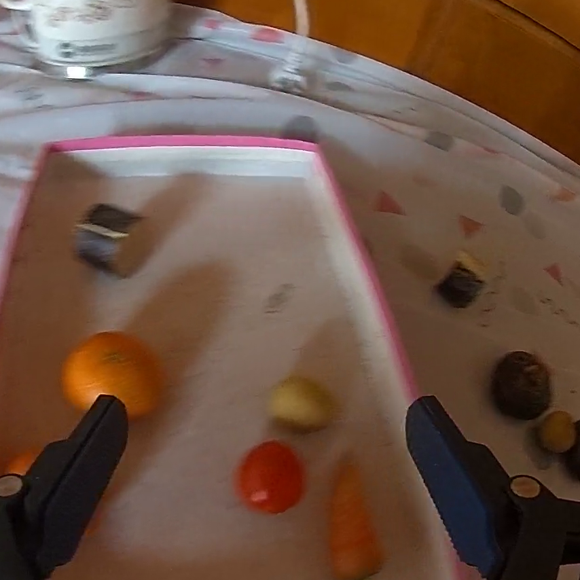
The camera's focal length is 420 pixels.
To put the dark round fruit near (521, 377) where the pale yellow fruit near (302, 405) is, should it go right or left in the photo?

Left

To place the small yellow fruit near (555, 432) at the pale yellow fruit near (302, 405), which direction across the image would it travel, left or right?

Left

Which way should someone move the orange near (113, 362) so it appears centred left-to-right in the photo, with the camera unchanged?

Right

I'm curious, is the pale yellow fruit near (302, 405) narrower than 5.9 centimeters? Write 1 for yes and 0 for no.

1

